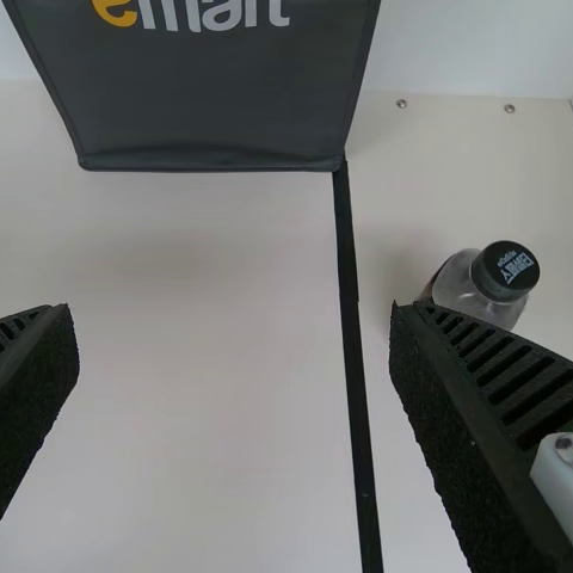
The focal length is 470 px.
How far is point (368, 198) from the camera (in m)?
0.529
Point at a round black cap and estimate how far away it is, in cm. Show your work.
Pixel: (506, 269)
Opposite edges: (483, 293), (527, 249)
Size in pixels = √((527 - 483)² + (293 - 249)²) = 62 px
True size ≈ 4.3 cm
Distance = focal length · true size / size in pixels = 470 · 4.3 / 62 = 32.6 cm
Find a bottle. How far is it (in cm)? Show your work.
Pixel: (487, 283)
Opposite edges: (446, 262), (528, 292)
Size in pixels = √((528 - 446)² + (292 - 262)²) = 87 px
True size ≈ 6.2 cm
Distance = focal length · true size / size in pixels = 470 · 6.2 / 87 = 33.5 cm
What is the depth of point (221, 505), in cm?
39.1
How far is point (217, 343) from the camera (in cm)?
45.0
